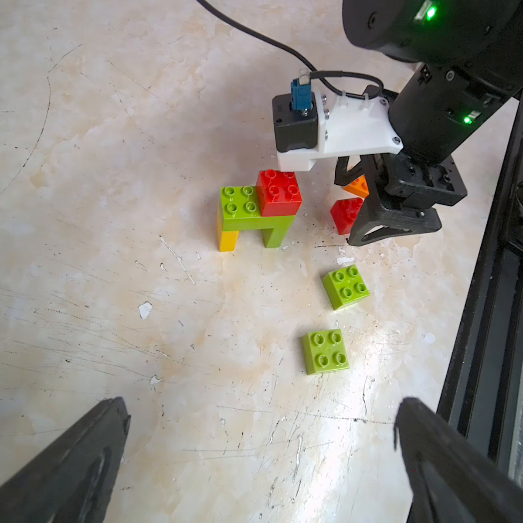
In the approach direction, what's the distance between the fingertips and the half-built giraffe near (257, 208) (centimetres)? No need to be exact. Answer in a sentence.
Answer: The axial distance from the jaws to the half-built giraffe near (257, 208) is 18 cm.
